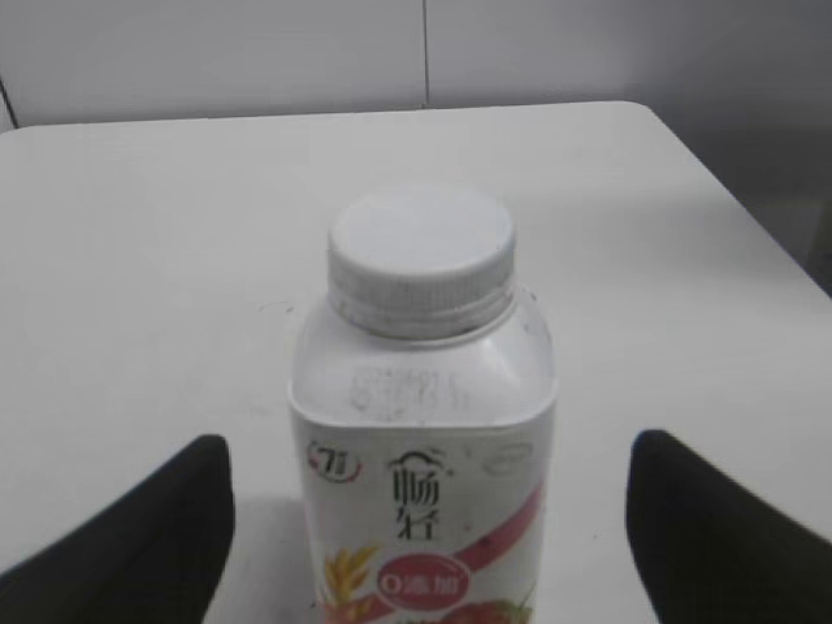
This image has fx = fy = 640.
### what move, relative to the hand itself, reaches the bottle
1 millimetre left / 14 millimetres up / 10 millimetres forward

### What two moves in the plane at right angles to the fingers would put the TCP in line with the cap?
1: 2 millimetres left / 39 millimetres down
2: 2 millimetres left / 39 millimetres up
2

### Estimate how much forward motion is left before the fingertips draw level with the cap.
18 millimetres

